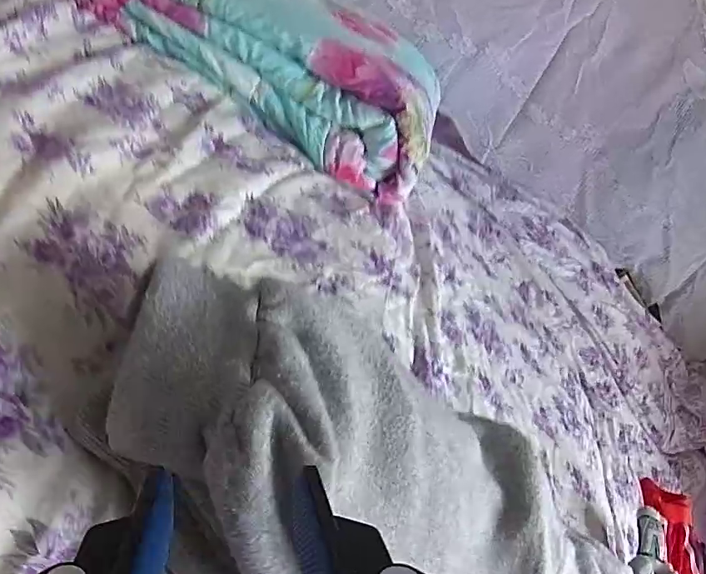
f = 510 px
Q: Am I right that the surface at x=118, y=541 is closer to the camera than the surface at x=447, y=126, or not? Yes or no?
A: yes
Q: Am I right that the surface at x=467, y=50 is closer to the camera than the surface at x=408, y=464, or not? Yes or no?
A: no
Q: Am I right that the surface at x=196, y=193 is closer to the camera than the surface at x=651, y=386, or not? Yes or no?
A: yes
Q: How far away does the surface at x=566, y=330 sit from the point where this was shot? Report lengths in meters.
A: 0.763
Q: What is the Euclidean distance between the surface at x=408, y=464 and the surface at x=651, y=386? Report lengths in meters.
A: 0.876
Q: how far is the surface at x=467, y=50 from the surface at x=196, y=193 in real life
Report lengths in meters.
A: 0.664
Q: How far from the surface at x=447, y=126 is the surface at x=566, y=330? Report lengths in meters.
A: 0.399
